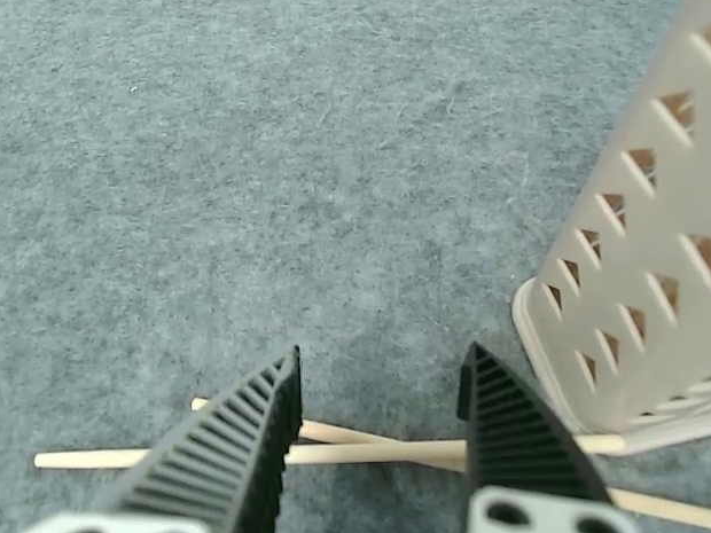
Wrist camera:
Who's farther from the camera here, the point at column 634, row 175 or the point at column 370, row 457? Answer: The point at column 370, row 457
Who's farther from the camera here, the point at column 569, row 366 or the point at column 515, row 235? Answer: The point at column 515, row 235
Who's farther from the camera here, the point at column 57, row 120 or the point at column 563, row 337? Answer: The point at column 57, row 120
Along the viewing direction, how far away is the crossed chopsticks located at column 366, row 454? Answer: 0.165 m
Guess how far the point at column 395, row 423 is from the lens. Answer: 0.179 m
